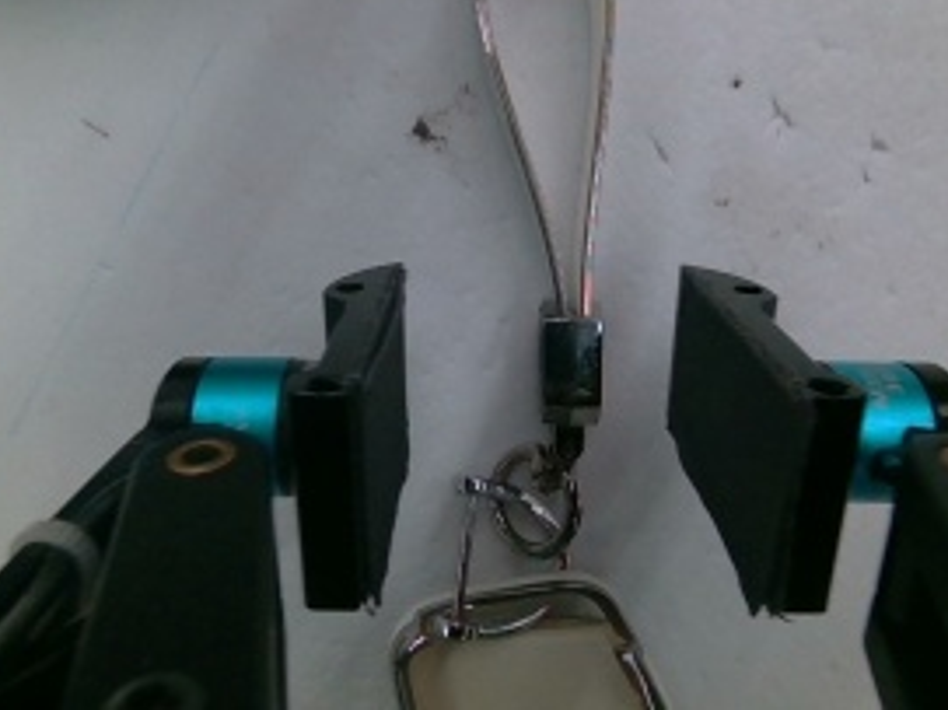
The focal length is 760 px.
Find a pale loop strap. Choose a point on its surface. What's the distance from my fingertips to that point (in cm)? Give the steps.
Where the fingertips would meet: pixel (533, 340), depth ≈ 11.4 cm
Pale loop strap: pixel (568, 274), depth ≈ 12.6 cm
Ahead = object depth − fingertip depth = 12.6 − 11.4 = 1.2 cm
Right of the fingertips ≈ 0.7 cm
Down from the fingertips ≈ -1.0 cm
Total distance = √(ahead² + right² + down²) = √(1.2² + 0.7² + (-1.0)²) = 1.7 cm
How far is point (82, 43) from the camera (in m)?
0.132
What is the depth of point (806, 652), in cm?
12.3
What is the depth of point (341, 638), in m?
0.126
